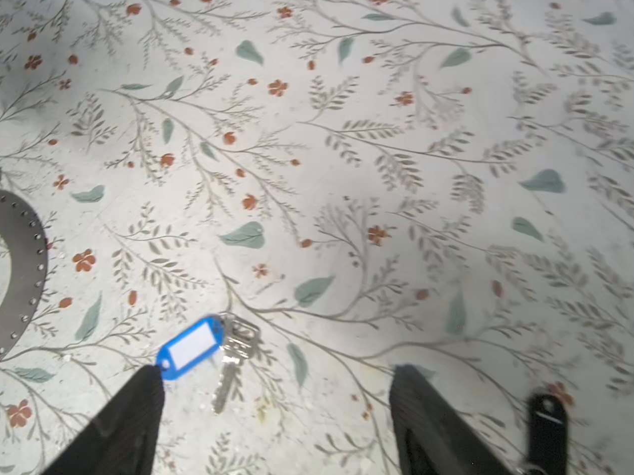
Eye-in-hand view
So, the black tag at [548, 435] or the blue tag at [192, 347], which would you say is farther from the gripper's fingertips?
black tag

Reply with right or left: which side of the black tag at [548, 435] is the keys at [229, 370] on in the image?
left

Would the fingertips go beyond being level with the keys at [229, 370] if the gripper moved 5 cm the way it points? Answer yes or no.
no

